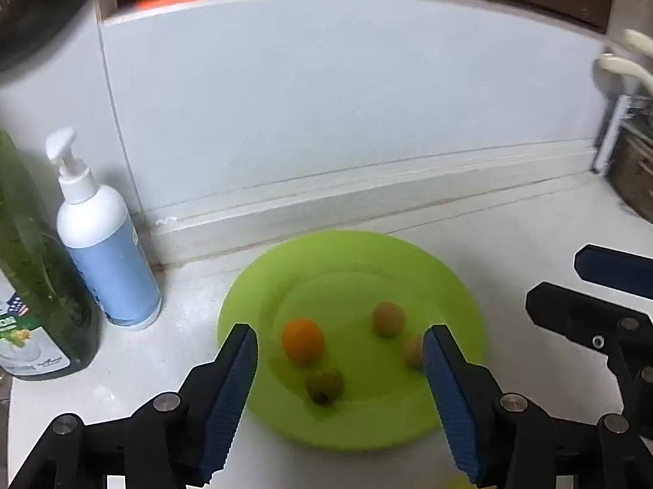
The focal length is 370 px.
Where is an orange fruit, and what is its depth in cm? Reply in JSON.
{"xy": [302, 338], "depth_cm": 26.9}
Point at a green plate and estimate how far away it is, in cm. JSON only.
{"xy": [329, 279], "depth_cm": 34.9}
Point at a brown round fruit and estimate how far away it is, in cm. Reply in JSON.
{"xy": [389, 317], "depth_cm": 29.2}
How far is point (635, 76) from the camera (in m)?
0.394
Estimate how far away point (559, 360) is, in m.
0.287
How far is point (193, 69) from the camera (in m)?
0.262
